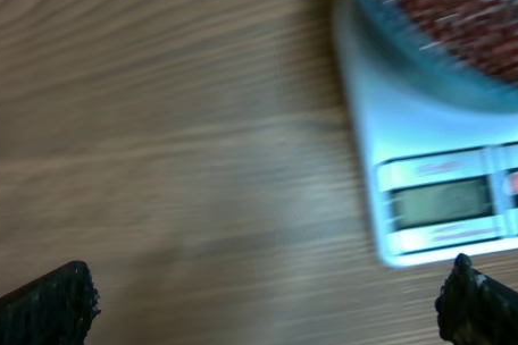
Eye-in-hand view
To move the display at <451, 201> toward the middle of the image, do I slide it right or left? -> left
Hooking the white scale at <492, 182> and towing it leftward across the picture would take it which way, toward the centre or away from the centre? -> toward the centre
